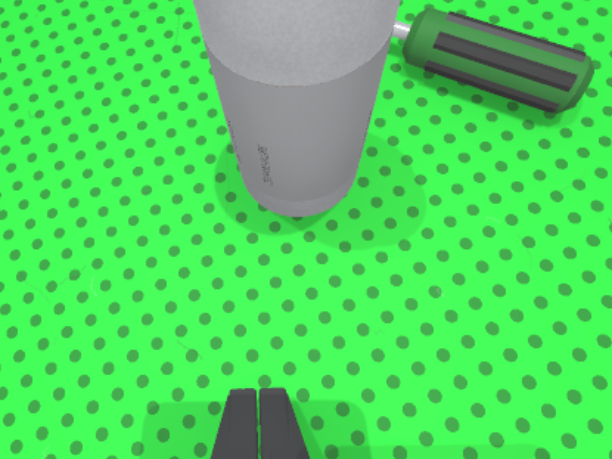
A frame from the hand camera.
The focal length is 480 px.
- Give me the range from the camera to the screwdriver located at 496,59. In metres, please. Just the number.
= 0.168
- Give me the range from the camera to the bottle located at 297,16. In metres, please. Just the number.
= 0.081
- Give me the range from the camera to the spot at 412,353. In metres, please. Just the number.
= 0.156
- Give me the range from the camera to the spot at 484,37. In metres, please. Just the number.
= 0.170
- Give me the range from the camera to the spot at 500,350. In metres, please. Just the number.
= 0.157
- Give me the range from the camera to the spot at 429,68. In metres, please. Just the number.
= 0.179
